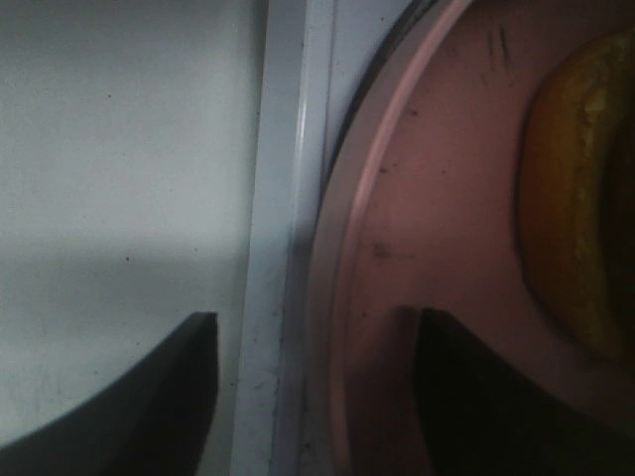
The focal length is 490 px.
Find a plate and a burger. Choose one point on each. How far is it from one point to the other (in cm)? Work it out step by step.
Plate: at (417, 198), depth ≈ 13.5 cm
Burger: at (580, 198), depth ≈ 13.5 cm
Gap in the image plane ≈ 4.4 cm
Depth gap = 13.5 - 13.5 = 0.0 cm
Distance = sqrt(gap in the image plane^2 + depth gap^2) = sqrt(4.4^2 + 0.0^2) = 4.4 cm
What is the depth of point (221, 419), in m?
0.164
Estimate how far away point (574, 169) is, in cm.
13.6
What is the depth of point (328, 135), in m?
0.131
